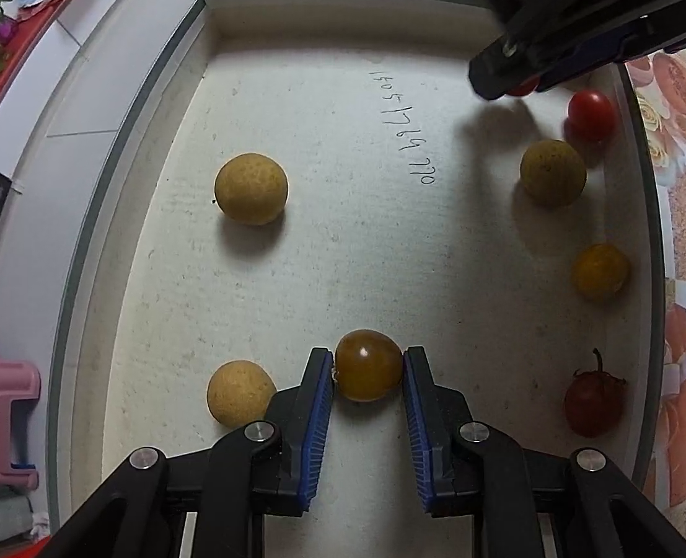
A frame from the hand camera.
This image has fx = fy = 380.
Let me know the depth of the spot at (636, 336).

About 105 millimeters.

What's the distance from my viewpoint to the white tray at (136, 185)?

About 147 millimeters.

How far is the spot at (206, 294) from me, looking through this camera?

About 144 millimeters.

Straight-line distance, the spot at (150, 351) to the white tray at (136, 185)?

About 71 millimeters.

